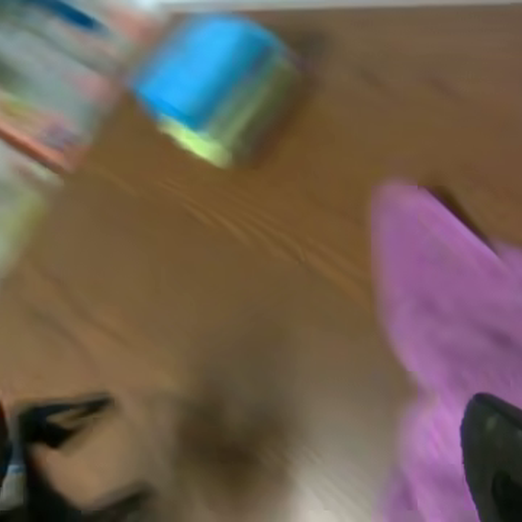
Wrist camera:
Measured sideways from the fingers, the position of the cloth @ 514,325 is 0.22 m right.
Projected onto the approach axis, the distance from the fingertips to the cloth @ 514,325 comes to 0.24 m.
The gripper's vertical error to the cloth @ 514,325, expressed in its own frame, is 0.13 m down.
